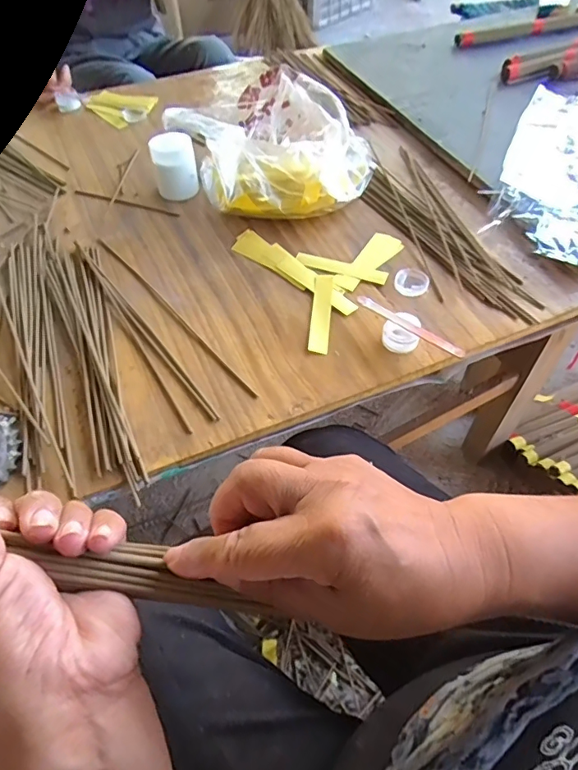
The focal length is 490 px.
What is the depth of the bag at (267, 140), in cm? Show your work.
Edge pixels: (235, 64), (329, 213)
True size ≈ 24.1 cm
Size in the image = sqrt((329 - 235)^2 + (213 - 64)^2) = 176 px
Depth = focal length * true size / size in the image = 490 * 24.1 / 176 = 67.1 cm
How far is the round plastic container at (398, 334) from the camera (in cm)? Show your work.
Edge pixels: (400, 312), (400, 354)
True size ≈ 4.4 cm
Size in the image = 354 - 312 = 42 px
Depth = focal length * true size / size in the image = 490 * 4.4 / 42 = 51.3 cm
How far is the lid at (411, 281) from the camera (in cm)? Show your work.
Edge pixels: (393, 282), (429, 282)
True size ≈ 4.1 cm
Size in the image = 429 - 393 = 36 px
Depth = focal length * true size / size in the image = 490 * 4.1 / 36 = 55.8 cm
